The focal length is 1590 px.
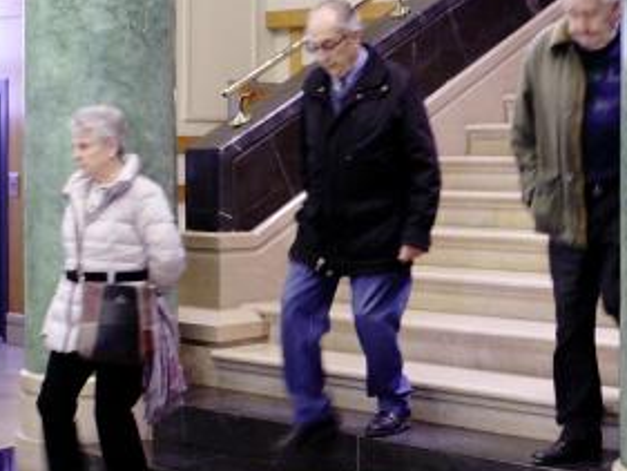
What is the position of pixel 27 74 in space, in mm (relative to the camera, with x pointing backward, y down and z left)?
(-6531, -645, 1124)

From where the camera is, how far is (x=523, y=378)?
5982 millimetres

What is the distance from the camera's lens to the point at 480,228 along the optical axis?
24.3 ft

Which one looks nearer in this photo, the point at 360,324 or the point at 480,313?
the point at 360,324

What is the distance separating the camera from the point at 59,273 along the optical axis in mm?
6436

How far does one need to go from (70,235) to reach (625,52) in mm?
2094

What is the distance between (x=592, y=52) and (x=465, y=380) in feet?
5.05

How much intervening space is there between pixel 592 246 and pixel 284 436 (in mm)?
1599

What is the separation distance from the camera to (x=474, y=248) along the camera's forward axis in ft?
23.3

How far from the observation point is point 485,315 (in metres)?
6.65

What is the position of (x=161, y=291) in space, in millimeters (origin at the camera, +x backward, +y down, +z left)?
(-5779, 194, 526)

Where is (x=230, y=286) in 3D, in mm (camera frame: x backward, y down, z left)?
(-7043, 220, 348)

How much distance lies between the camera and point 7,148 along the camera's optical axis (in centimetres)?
1192

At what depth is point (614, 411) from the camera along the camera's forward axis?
17.8 ft

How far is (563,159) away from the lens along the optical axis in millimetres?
4922

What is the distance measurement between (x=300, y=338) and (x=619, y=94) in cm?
154

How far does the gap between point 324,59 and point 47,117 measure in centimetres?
137

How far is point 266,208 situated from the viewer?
721cm

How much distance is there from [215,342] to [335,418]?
1019 millimetres
